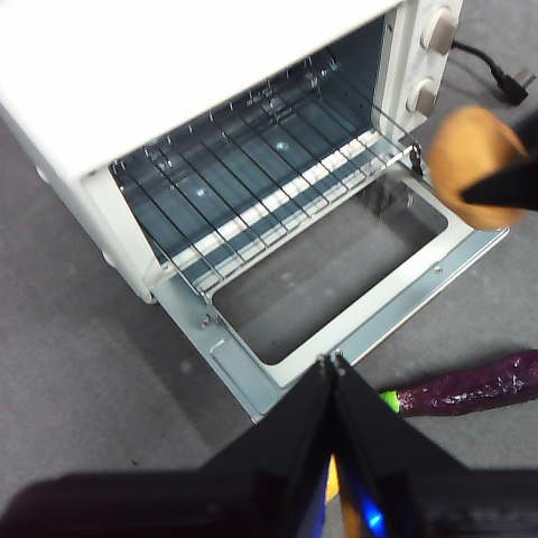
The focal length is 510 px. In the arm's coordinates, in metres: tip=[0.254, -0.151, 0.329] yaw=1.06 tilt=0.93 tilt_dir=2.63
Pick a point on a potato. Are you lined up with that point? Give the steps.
Potato: at (475, 163)
Where the gripper would land if it went straight down: (334, 535)
Error right in the image ≈ 0.092 m
Error up in the image ≈ 0.197 m
Image right, in the arm's axes = (cos(yaw), sin(yaw)) = (cos(1.06), sin(1.06)) = (0.489, 0.872)
Image up, in the arm's axes = (-sin(yaw), cos(yaw)) = (-0.872, 0.489)
Move = error right × image right + error up × image up = 0.092 × (0.489, 0.872) + 0.197 × (-0.872, 0.489) = (-0.127, 0.177) m
Goal = tip + move = (0.254, -0.151) + (-0.127, 0.177) = (0.127, 0.026) m
Length of the move = √((-0.127)² + 0.177²) = 0.218 m
Lined up (within 0.02 m)? 0.218 ≥ 0.02, so no
